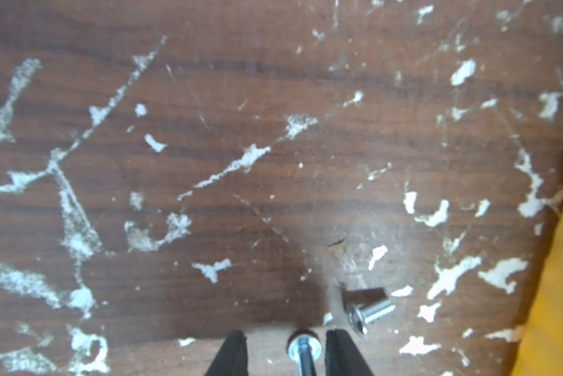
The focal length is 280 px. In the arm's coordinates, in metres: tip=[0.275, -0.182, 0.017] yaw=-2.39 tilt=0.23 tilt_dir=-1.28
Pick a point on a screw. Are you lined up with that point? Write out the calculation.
Screw: at (303, 346)
Where the gripper would land: (280, 326)
Error right in the image ≈ 0.008 m
Error up in the image ≈ -0.006 m
Image right, in the arm's axes = (cos(yaw), sin(yaw)) = (cos(-2.39), sin(-2.39)) = (-0.731, -0.683)
Image up, in the arm's axes = (-sin(yaw), cos(yaw)) = (0.683, -0.731)
Move = error right × image right + error up × image up = 0.008 × (-0.731, -0.683) + (-0.006) × (0.683, -0.731) = (-0.010, -0.001) m
Target = tip + move = (0.275, -0.182) + (-0.010, -0.001) = (0.265, -0.183) m
Distance to move = √((-0.010)² + (-0.001)²) = 0.010 m
Lined up (within 0.02 m)? 0.010 < 0.02, so yes
